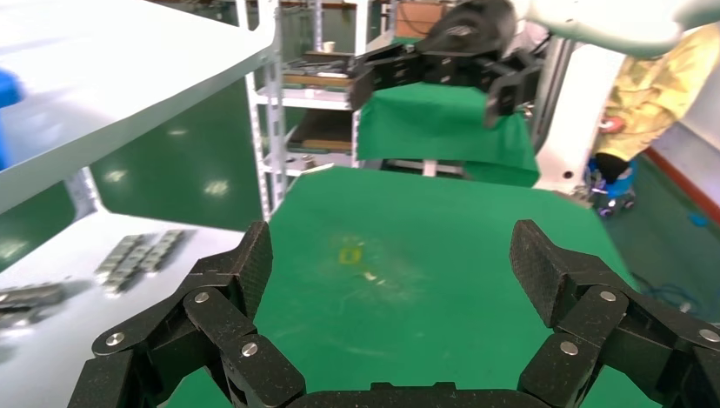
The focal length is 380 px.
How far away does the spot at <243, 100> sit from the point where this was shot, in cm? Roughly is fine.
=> 350
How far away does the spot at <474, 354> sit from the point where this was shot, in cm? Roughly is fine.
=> 46
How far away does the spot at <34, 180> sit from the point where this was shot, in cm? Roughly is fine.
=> 28
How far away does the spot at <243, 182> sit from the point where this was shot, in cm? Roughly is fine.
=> 235
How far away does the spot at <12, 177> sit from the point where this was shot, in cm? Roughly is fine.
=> 26
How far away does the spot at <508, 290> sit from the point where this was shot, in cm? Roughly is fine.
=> 56
